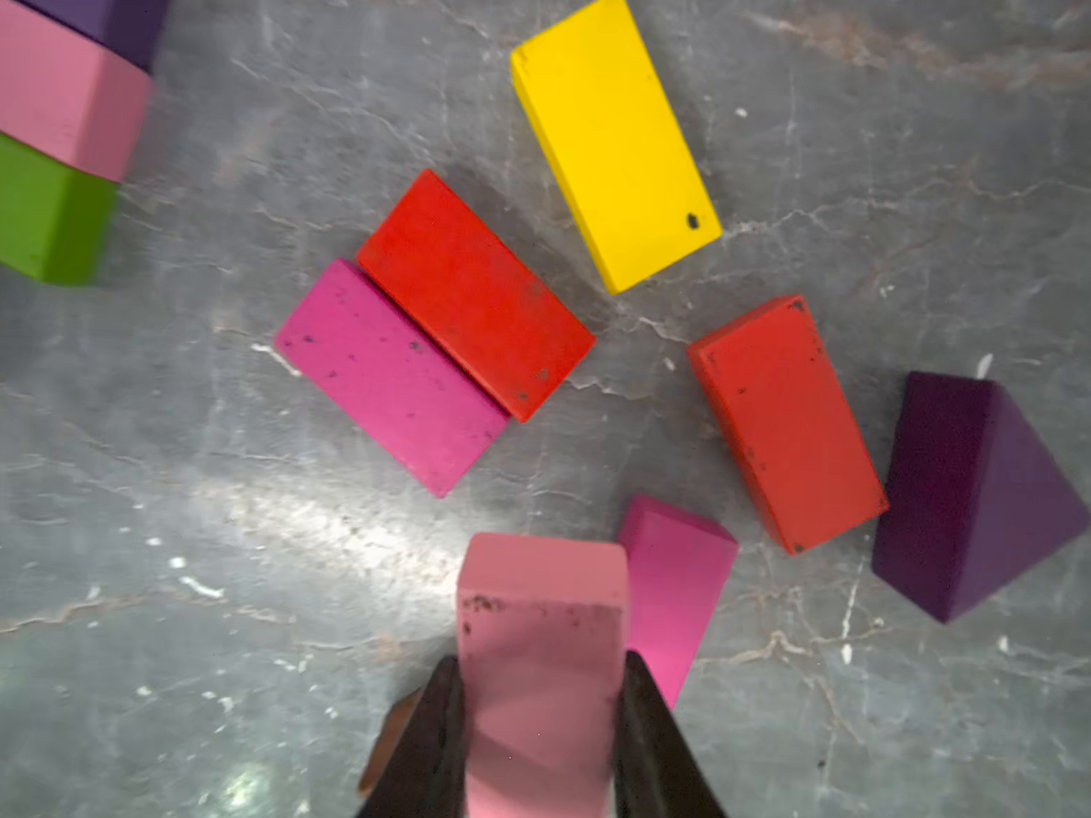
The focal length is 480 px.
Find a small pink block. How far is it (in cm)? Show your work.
Pixel: (350, 341)
Opposite edges: (305, 298), (478, 459)
Size in pixels = sqrt((478 - 305)**2 + (459 - 298)**2) = 236 px
True size ~ 6.0 cm
Distance from the camera = focal length * true size / size in pixels = 480 * 6.0 / 236 = 12.2 cm
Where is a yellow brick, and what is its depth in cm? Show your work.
Pixel: (586, 81)
Opposite edges: (553, 170), (674, 116)
Size in pixels = sqrt((674 - 553)**2 + (170 - 116)**2) = 133 px
True size ~ 3.2 cm
Distance from the camera = focal length * true size / size in pixels = 480 * 3.2 / 133 = 11.5 cm
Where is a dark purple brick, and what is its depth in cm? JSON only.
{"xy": [987, 509], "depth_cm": 11.5}
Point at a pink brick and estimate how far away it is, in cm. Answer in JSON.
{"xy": [681, 551], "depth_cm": 13.2}
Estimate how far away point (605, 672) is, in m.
0.081
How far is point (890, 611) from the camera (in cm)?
14.9
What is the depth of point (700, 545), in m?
0.132
